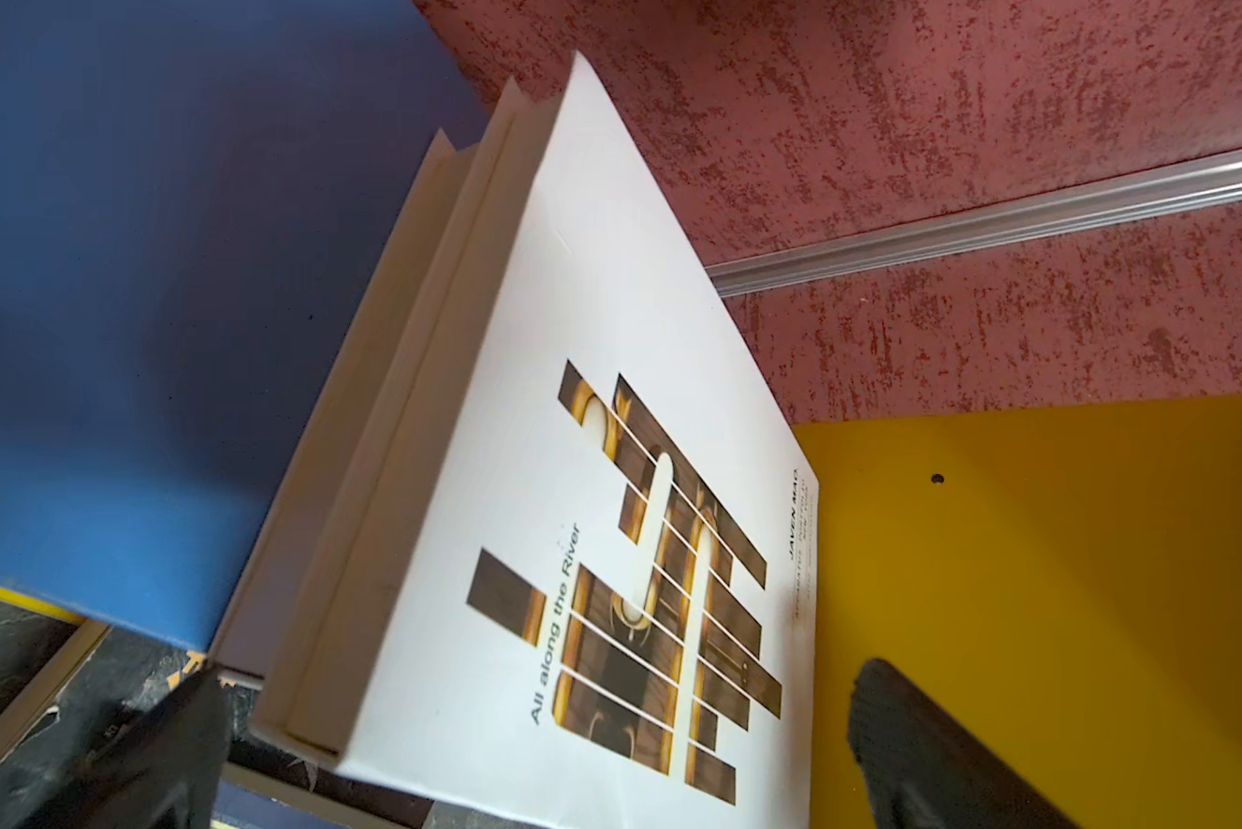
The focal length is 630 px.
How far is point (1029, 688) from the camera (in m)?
0.266
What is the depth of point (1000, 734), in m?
0.263
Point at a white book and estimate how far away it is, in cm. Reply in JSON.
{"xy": [518, 621], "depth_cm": 12.7}
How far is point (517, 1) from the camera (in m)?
0.407
